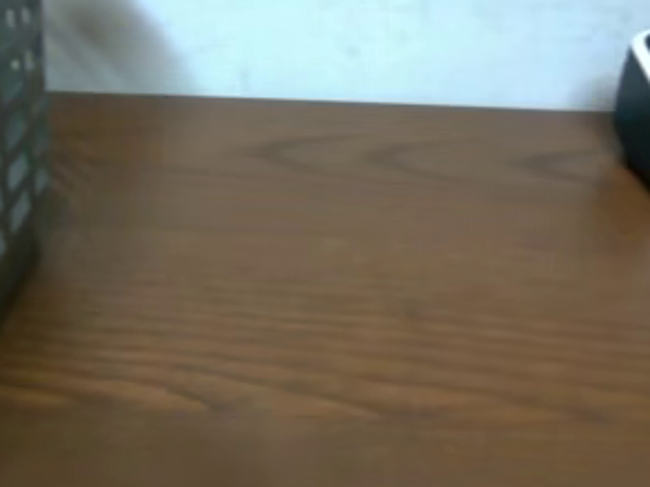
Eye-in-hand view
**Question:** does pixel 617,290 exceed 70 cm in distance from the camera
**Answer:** no

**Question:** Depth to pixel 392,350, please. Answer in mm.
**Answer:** Roughly 359 mm.

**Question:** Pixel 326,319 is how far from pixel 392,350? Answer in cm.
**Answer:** Estimated: 3.9 cm.

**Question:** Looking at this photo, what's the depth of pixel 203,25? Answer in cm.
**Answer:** It's 57.8 cm away.

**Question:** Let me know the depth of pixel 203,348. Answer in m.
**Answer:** Somewhere near 0.355 m.

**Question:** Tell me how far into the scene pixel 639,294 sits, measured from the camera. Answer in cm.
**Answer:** Roughly 40.5 cm from the viewpoint.

